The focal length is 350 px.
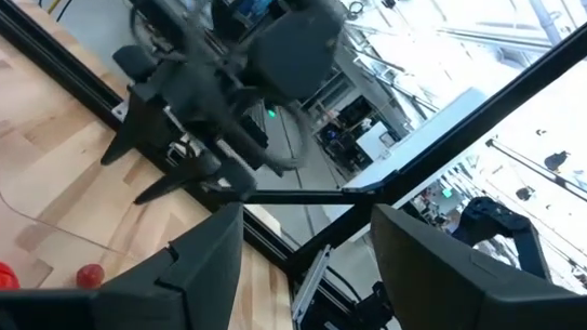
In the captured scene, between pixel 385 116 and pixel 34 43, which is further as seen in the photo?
pixel 385 116

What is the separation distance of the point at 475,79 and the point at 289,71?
179.06 inches

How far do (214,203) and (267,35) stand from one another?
42.1 cm

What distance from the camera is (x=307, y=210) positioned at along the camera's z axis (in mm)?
3999

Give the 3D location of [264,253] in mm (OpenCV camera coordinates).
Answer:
(-58, 172, 682)

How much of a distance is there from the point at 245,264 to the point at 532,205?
4.125 m

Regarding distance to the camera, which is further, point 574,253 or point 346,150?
point 346,150

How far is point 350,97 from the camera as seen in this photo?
475.1 cm

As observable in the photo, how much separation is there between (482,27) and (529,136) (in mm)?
1288

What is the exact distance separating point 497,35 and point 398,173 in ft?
12.997

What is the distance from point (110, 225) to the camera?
41.2 centimetres

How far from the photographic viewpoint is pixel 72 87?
519mm

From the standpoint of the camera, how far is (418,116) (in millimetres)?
4732

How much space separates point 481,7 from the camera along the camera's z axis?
3.893m

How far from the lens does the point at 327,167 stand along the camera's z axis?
4.574 metres

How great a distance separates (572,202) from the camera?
3461mm

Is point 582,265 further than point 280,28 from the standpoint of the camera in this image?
Yes

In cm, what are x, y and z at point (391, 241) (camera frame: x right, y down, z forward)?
(2.5, 2.0, 9.2)

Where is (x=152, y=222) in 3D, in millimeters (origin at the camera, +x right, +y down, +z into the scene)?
(-196, 80, 479)

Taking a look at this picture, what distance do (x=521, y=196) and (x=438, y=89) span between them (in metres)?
1.618

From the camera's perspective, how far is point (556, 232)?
358.4 centimetres

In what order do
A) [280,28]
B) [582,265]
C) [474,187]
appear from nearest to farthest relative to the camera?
[280,28], [582,265], [474,187]

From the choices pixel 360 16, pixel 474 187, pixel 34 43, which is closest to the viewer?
pixel 34 43
